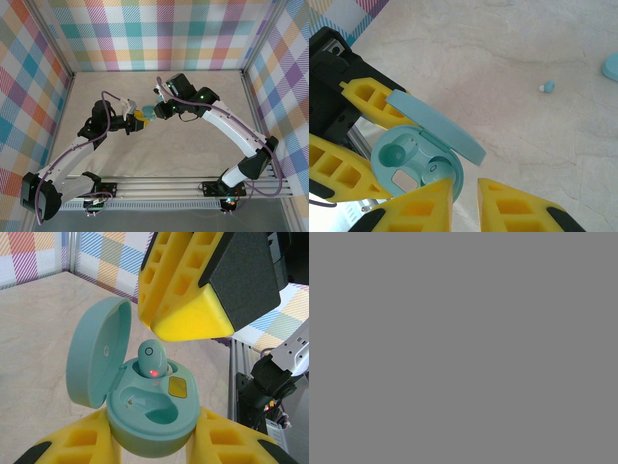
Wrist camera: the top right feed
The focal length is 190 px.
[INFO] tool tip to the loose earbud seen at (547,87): 31 cm
